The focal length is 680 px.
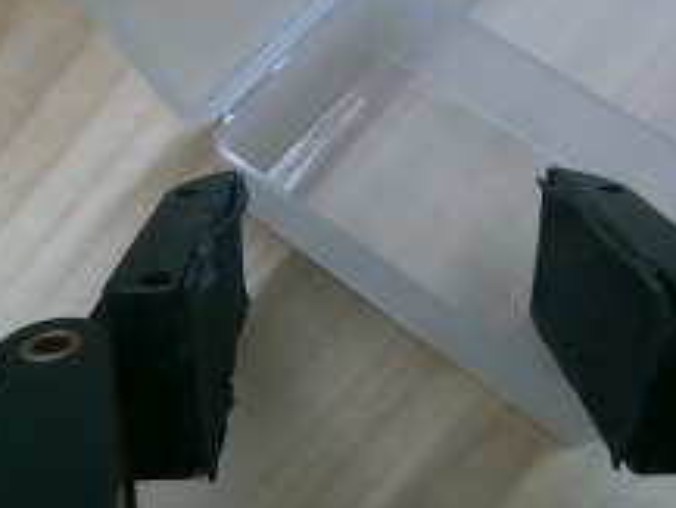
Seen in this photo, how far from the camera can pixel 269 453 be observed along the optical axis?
0.337 feet

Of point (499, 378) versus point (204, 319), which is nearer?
point (204, 319)

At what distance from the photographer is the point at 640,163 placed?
0.352 ft

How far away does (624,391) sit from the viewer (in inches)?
2.83

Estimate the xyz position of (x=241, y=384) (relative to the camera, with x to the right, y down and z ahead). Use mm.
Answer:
(-15, 20, 107)

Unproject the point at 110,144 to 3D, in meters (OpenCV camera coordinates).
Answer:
(-0.041, -0.020, 0.122)

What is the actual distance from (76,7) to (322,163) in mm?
62

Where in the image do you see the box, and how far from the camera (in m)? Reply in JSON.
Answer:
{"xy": [496, 135], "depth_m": 0.116}

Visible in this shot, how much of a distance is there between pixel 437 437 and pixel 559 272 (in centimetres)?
3.3

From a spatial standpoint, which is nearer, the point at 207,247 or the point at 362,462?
the point at 207,247

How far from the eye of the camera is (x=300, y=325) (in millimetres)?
110

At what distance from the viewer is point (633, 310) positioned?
2.72 inches

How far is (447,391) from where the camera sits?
4.17 inches

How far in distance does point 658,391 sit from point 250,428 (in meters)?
0.06

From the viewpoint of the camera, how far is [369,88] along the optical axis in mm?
118

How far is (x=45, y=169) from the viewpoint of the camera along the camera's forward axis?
0.12m

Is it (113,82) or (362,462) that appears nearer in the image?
(362,462)

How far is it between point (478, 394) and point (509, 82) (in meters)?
0.05
